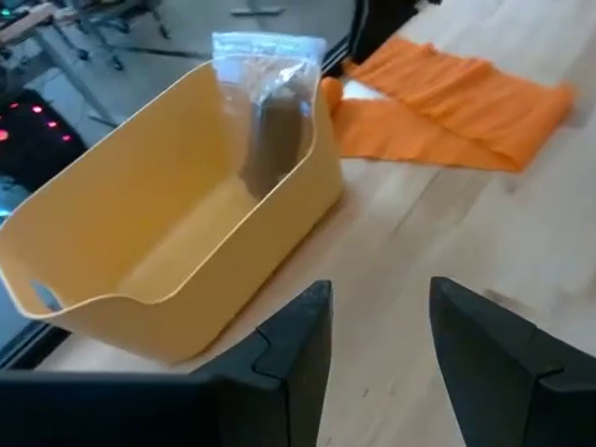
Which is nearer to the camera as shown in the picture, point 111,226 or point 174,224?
point 111,226

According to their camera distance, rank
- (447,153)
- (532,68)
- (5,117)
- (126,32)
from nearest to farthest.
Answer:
(447,153) → (532,68) → (5,117) → (126,32)

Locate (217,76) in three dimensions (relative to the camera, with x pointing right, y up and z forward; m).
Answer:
(-0.073, 0.136, 0.382)

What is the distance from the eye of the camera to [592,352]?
220 millimetres

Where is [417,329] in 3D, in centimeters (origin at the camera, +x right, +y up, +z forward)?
(8.4, -7.5, 27.6)

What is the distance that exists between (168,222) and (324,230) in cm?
18.1

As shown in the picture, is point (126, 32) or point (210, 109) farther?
point (126, 32)

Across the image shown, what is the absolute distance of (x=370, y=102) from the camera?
0.481 meters

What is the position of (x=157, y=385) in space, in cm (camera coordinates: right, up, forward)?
(-1.2, -1.4, 3.6)

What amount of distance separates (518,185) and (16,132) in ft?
10.908

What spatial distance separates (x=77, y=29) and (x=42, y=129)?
6.659ft

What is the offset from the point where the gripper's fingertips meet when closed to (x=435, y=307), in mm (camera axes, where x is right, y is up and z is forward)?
(12, 0, -13)

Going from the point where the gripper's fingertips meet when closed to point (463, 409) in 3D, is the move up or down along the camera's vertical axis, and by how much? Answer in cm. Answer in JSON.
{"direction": "down", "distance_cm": 1.9}

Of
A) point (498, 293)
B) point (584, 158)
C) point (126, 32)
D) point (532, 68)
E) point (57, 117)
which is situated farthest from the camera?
point (126, 32)

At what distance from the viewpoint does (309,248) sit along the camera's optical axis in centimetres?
36.8

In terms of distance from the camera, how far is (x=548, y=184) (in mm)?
306

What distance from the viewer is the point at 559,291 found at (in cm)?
25.0

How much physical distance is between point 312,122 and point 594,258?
0.745ft

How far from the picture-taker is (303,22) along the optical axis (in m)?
3.087

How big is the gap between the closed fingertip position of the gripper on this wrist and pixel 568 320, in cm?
20.2

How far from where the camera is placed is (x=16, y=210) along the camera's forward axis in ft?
1.178

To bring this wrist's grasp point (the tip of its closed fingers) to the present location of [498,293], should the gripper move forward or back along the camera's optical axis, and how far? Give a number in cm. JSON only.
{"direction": "forward", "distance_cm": 15.9}

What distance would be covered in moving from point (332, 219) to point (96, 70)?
470.4cm

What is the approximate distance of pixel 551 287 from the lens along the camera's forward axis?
0.832 ft

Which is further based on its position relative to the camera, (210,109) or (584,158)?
(210,109)

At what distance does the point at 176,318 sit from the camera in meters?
0.288
